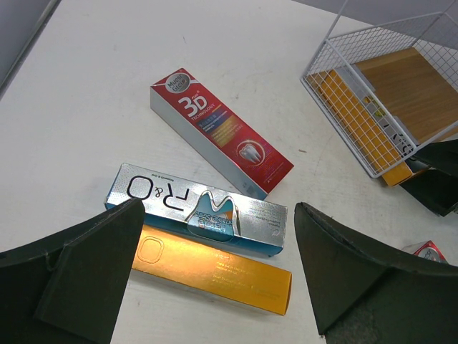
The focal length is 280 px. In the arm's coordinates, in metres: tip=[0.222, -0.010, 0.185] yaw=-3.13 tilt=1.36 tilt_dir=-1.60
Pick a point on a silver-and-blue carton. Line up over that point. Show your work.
Silver-and-blue carton: pixel (184, 207)
Going straight down, the gripper lands at: (193, 254)
Gap right in the picture ≈ -0.011 m
Gap up in the picture ≈ 0.048 m
Picture right, in the arm's axes = (cos(yaw), sin(yaw)) = (cos(-3.13), sin(-3.13)) = (-1.000, -0.012)
Picture up, in the arm's axes = (-sin(yaw), cos(yaw)) = (0.012, -1.000)
Move = gap right × picture right + gap up × picture up = -0.011 × (-1.000, -0.012) + 0.048 × (0.012, -1.000) = (0.012, -0.048) m
New position = tip + move = (0.222, -0.010) + (0.012, -0.048) = (0.234, -0.058) m
Length of the move = √(0.012² + (-0.048)²) = 0.049 m
Lined up already (within 0.02 m)? 0.049 ≥ 0.02, so no
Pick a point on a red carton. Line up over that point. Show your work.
Red carton: pixel (217, 132)
Going straight down, the gripper lands at: (193, 254)
Gap right in the picture ≈ 0.019 m
Gap up in the picture ≈ 0.143 m
Picture right, in the arm's axes = (cos(yaw), sin(yaw)) = (cos(-3.13), sin(-3.13)) = (-1.000, -0.012)
Picture up, in the arm's axes = (-sin(yaw), cos(yaw)) = (0.012, -1.000)
Move = gap right × picture right + gap up × picture up = 0.019 × (-1.000, -0.012) + 0.143 × (0.012, -1.000) = (-0.017, -0.143) m
New position = tip + move = (0.222, -0.010) + (-0.017, -0.143) = (0.205, -0.153) m
Length of the move = √((-0.017)² + (-0.143)²) = 0.144 m
Lined up already (within 0.02 m)? 0.144 ≥ 0.02, so no
